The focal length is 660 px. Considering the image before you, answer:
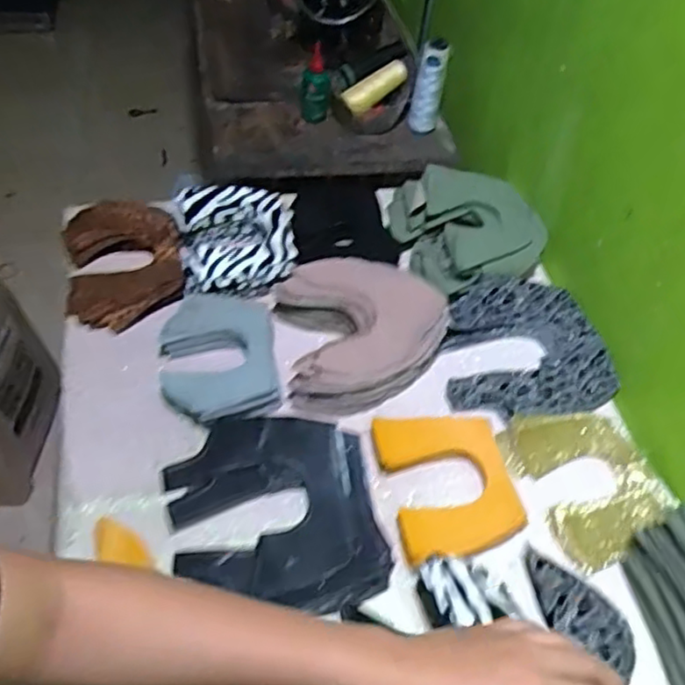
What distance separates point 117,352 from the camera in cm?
76.3

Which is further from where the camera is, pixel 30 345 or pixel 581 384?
pixel 30 345

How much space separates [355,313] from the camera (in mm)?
744

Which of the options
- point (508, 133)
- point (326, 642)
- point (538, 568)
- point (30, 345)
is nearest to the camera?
point (326, 642)

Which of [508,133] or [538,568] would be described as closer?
[538,568]

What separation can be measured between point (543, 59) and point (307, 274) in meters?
0.44

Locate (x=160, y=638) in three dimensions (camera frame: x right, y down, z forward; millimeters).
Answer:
(-99, 162, 360)

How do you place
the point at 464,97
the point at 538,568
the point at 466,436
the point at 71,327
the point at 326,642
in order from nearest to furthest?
1. the point at 326,642
2. the point at 538,568
3. the point at 466,436
4. the point at 71,327
5. the point at 464,97

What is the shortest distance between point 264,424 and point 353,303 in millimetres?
174

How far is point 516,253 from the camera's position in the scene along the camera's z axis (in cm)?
81.6

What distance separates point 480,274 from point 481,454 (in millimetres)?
234

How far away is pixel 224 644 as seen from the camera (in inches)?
14.30

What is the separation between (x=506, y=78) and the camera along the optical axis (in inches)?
38.95

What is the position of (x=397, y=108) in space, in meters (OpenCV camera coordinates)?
(0.086, -0.363, 1.039)

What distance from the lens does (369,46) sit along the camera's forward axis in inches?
43.75

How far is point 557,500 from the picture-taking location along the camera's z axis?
26.38 inches

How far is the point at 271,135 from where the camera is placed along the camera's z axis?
3.497 feet

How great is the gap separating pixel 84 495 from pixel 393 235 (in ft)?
1.62

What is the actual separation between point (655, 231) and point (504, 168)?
13.91 inches

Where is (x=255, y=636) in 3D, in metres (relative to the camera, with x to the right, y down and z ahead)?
(-0.048, 0.164, 0.366)

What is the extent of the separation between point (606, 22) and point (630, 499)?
1.723 ft

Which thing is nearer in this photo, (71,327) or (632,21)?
(632,21)

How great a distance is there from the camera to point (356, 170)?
3.392ft
